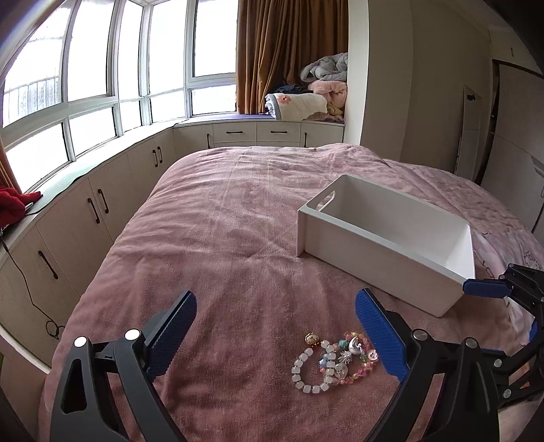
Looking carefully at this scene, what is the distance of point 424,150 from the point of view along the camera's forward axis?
4.532ft

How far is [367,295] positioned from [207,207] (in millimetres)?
424

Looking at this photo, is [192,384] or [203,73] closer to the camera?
[192,384]

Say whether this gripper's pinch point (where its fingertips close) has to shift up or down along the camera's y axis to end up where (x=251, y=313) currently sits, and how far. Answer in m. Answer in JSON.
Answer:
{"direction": "down", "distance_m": 0.073}

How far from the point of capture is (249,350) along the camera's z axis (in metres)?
0.23

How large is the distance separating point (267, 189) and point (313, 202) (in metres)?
0.21

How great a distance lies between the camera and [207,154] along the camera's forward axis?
713 mm

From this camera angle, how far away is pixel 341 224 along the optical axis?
280 millimetres

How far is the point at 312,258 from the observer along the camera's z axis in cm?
36.4

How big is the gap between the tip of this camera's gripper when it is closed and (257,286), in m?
0.18

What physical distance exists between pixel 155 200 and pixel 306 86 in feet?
6.18

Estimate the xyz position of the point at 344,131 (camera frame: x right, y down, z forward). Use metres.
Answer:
(0.594, -0.871, 1.535)

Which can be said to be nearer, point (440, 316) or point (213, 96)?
point (440, 316)

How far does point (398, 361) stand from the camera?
0.06 meters

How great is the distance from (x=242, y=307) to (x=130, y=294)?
0.19m

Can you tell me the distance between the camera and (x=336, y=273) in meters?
0.33

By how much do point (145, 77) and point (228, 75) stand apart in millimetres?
993

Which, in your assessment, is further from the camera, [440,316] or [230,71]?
[230,71]

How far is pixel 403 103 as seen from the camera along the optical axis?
1.07 metres

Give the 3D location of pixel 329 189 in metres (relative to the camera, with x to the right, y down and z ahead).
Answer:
(0.102, -0.084, 0.370)

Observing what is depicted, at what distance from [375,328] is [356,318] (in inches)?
8.26

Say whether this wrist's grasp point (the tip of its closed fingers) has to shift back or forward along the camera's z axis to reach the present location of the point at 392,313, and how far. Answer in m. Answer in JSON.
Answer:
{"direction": "back", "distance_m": 0.048}

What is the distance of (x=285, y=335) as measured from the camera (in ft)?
0.81

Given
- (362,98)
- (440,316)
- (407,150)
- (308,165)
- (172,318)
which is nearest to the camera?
(172,318)

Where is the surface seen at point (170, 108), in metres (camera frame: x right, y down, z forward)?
(-1.169, -1.420, 1.837)

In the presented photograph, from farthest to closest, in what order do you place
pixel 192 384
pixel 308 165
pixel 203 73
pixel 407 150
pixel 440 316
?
pixel 203 73 > pixel 407 150 > pixel 308 165 > pixel 440 316 > pixel 192 384

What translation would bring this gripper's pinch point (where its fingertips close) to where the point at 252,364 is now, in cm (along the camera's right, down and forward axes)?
(-2.6, 12.1, 8.5)
